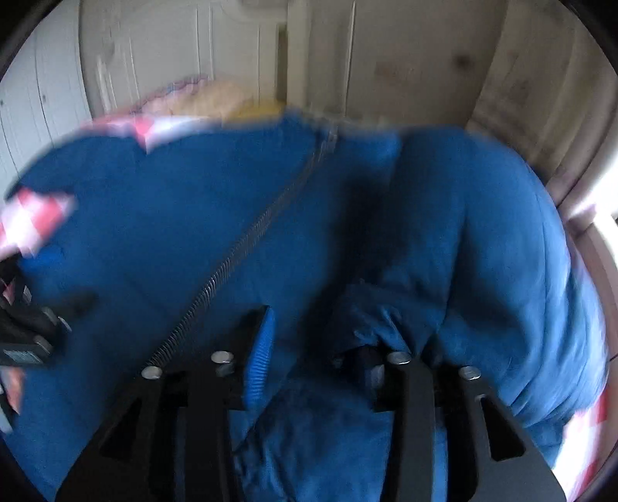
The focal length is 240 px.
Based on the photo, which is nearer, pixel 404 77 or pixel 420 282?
pixel 420 282

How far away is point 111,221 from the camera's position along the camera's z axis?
193 millimetres

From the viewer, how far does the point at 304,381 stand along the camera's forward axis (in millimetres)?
114

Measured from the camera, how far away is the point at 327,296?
14.8 centimetres

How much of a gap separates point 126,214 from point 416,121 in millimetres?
973

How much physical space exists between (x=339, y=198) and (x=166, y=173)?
0.21m

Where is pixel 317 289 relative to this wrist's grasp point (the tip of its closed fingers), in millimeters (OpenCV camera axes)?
(4, -16, 22)

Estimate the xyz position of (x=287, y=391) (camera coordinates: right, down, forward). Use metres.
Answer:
(-0.012, 0.070, 0.110)

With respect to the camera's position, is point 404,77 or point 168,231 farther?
point 404,77

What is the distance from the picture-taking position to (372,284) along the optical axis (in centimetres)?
10.8

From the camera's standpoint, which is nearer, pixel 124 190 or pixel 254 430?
pixel 254 430

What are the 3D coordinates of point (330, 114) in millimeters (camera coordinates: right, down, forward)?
(81, -539, 794)

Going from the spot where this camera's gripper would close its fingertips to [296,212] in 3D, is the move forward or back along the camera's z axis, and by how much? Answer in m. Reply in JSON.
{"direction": "forward", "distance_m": 0.068}

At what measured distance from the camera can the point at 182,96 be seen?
2.107 feet

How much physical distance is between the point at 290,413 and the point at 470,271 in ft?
0.36

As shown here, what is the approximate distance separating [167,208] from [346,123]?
71.7cm

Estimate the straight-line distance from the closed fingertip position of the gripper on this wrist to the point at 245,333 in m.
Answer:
0.05

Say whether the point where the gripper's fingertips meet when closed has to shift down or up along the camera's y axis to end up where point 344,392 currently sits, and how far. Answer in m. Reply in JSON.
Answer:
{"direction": "down", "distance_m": 0.033}

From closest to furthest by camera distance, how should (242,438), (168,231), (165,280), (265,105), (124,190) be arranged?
(242,438)
(165,280)
(168,231)
(124,190)
(265,105)

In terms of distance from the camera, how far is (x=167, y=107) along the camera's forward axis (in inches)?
24.34

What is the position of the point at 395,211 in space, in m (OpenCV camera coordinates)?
(0.048, -0.025, 0.125)

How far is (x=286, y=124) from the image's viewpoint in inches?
11.75

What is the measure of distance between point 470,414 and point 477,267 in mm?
66

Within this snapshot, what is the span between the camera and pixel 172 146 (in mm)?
284

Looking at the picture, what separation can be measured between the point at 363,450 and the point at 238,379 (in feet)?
0.24

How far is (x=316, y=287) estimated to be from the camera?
0.500 feet

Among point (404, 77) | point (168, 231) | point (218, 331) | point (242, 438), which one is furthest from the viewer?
point (404, 77)
